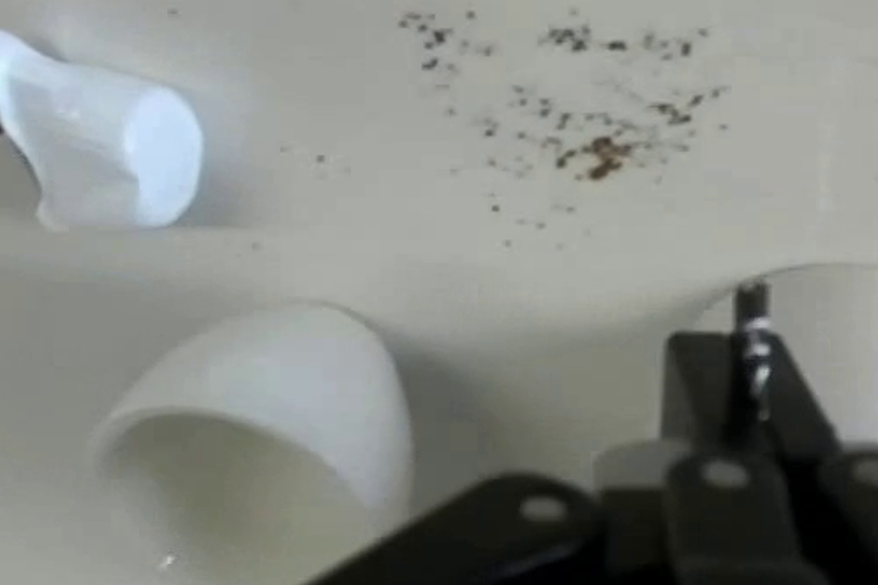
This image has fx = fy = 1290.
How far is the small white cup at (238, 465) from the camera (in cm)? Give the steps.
Physical size ≈ 6.4 cm
Opposite edges: (124, 533), (395, 374)
Size in pixels = √((395 - 124)² + (533 - 374)²) = 314 px
Depth = focal length × physical size / size in pixels = 1290 × 6.4 / 314 = 26.3 cm
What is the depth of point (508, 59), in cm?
22.5
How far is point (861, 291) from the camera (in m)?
0.227
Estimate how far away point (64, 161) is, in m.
0.245
